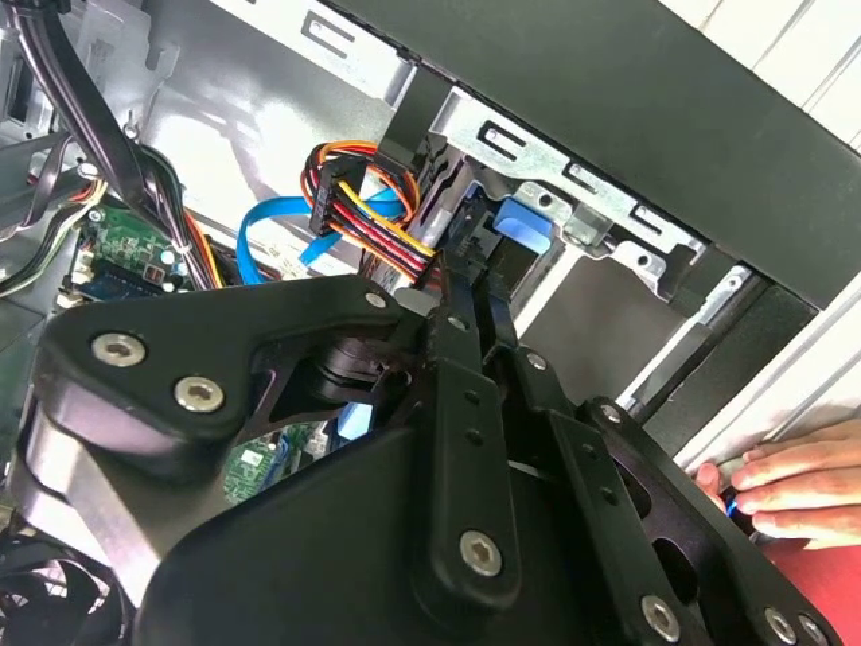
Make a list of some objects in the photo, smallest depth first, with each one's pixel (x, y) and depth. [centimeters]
black cable bundle: [145, 182]; 22.1 cm
black cable bundle: [62, 216]; 28.7 cm
green circuit board: [137, 259]; 30.6 cm
blue flat cable: [283, 452]; 36.1 cm
green circuit board: [248, 466]; 38.2 cm

